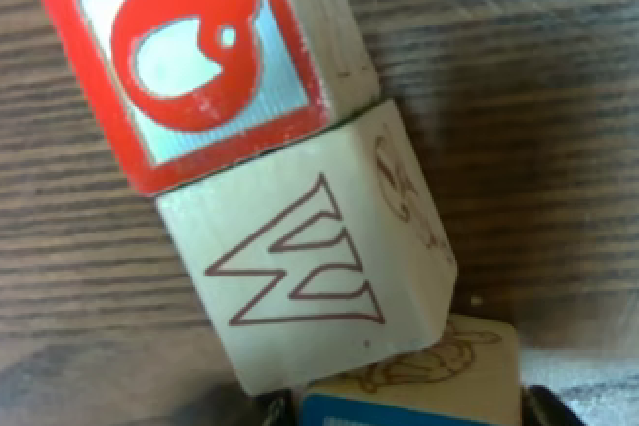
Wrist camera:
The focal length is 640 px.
the whitish block at <305, 231>_width: 36 mm.
the whitish block at <305, 231> depth estimate: 80 mm.
